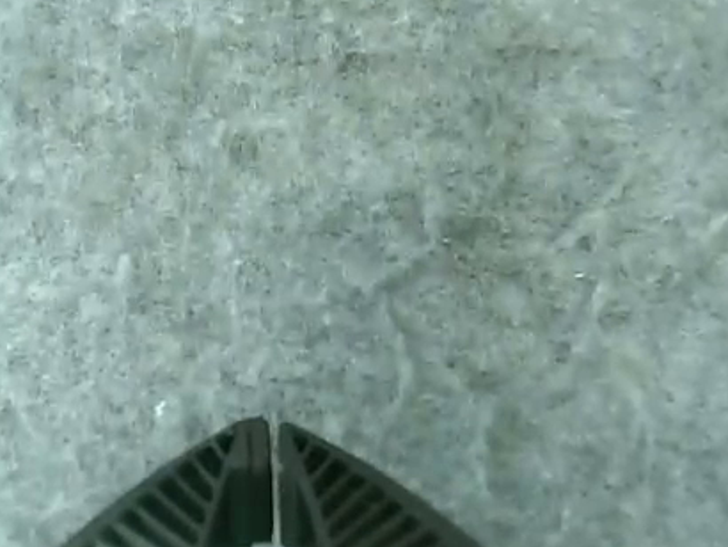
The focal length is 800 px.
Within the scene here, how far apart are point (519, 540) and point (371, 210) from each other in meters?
0.071

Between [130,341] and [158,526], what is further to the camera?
[130,341]

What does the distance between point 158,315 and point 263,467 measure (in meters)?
0.050

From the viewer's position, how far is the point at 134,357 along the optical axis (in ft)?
0.504

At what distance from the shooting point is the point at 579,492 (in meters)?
0.155

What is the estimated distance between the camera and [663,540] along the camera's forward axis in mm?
154

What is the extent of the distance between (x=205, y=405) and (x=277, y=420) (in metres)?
0.014

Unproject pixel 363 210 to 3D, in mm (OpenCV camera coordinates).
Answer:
(0, -13, 168)

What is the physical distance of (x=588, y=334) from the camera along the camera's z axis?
16.5cm

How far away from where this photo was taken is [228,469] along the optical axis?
4.50 inches

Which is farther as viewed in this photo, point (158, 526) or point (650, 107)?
point (650, 107)

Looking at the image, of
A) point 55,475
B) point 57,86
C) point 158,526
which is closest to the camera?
point 158,526

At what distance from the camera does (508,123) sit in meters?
0.177

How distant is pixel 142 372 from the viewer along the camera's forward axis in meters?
0.153

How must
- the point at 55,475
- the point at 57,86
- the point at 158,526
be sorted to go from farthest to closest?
the point at 57,86, the point at 55,475, the point at 158,526

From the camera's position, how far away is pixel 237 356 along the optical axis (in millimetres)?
156

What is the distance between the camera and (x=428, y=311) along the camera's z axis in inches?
6.40

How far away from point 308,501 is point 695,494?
8.7 centimetres

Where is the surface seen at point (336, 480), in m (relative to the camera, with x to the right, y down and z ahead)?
(-0.004, 0.030, 0.116)

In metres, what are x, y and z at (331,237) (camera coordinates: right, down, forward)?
(-0.007, -0.007, 0.165)

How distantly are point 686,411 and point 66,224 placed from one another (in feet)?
0.425

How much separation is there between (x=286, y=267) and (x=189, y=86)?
46 millimetres

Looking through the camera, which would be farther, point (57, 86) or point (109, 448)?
point (57, 86)
